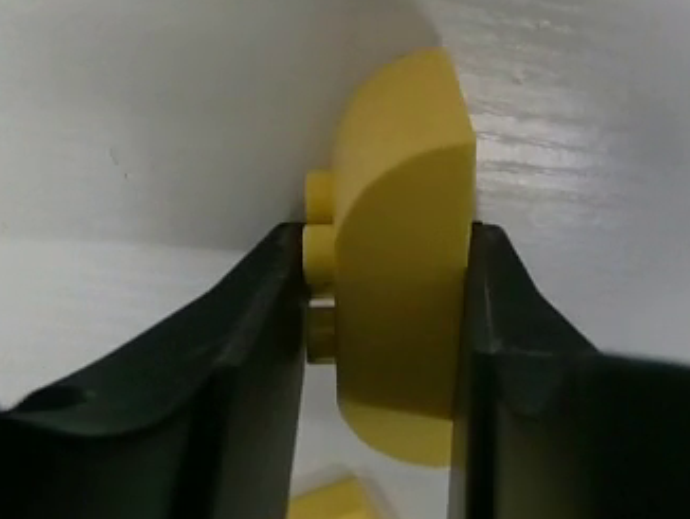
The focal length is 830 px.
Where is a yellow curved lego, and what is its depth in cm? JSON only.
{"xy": [403, 149], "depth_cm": 11.3}
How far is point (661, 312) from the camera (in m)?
0.18
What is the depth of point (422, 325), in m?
0.12
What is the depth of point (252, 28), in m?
0.13
